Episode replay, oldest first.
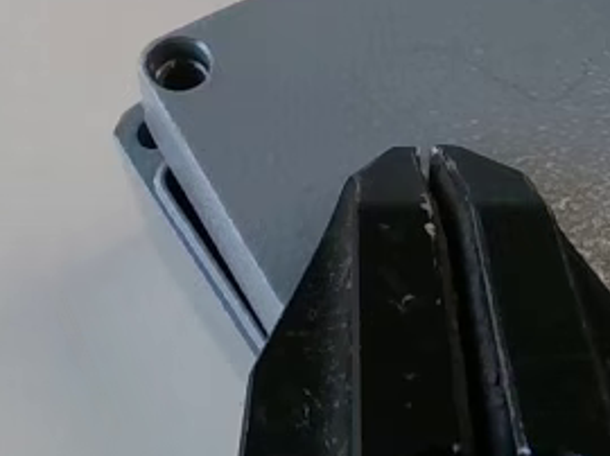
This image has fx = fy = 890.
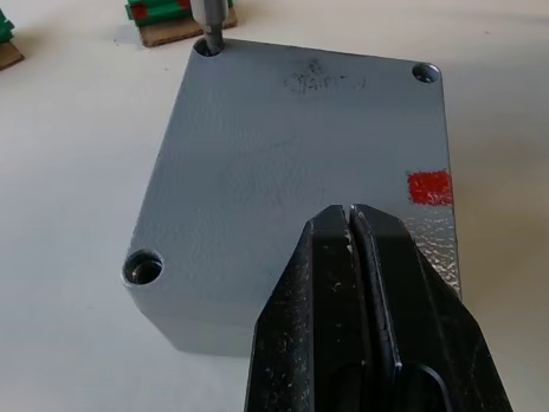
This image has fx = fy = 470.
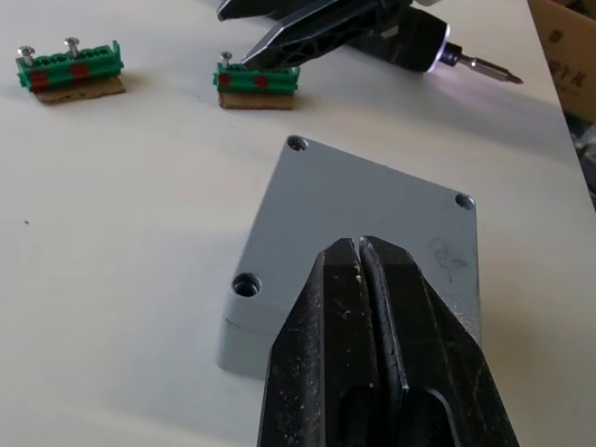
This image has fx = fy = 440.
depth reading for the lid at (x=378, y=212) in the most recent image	145 mm
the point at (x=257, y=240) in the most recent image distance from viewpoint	129 mm
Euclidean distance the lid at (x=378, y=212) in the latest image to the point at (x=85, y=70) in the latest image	175 mm
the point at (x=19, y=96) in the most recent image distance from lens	219 mm
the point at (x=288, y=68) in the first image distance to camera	111 mm
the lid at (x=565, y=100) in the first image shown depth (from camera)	111 mm
